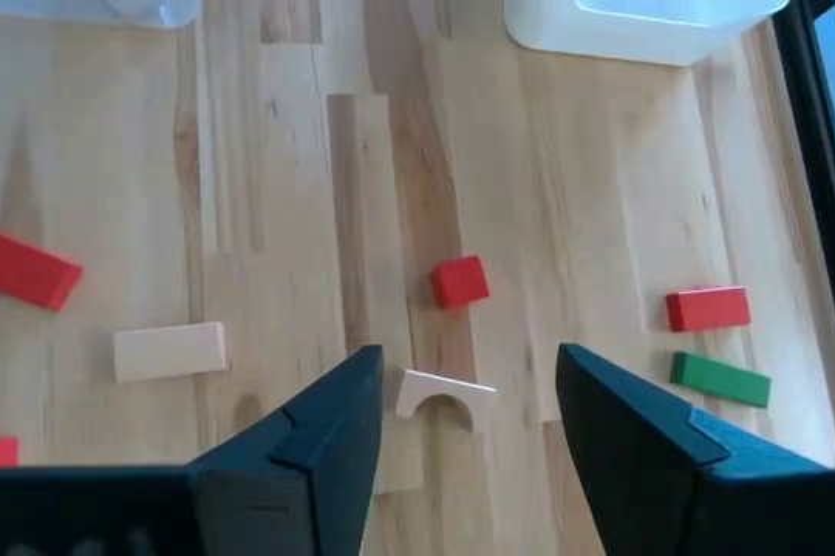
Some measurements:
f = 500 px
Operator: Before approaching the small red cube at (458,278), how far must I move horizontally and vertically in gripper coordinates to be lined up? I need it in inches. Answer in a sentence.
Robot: The sideways and vertical offset from the gripper's axis to the small red cube at (458,278) is 0.3 inches right and 2.4 inches down.
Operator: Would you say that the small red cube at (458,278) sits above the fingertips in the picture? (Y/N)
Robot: Y.
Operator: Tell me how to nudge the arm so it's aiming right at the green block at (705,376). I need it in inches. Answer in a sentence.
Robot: In the wrist camera view, aligning the jaws with the green block at (705,376) takes a move of 7.7 inches right and 5.7 inches down.
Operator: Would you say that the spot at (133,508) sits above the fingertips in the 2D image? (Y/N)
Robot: N.
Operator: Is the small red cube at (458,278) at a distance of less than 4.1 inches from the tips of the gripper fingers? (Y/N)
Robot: N.
